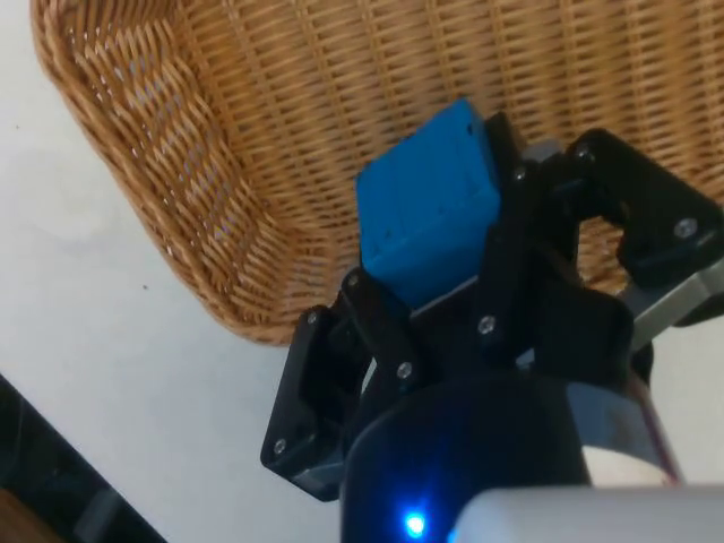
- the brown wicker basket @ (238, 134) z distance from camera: 33.1 centimetres
